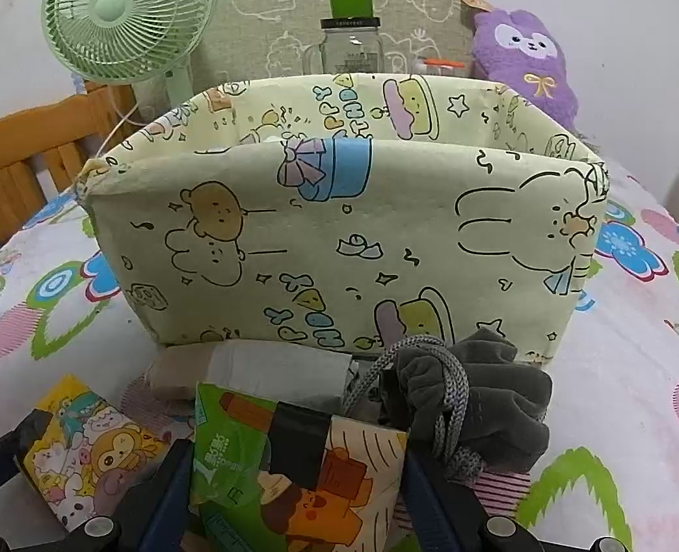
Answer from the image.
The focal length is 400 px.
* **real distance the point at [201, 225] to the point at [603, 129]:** 71.4 cm.
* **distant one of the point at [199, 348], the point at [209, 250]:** The point at [199, 348].
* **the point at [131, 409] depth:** 15.7 cm.
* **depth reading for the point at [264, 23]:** 52.6 cm.
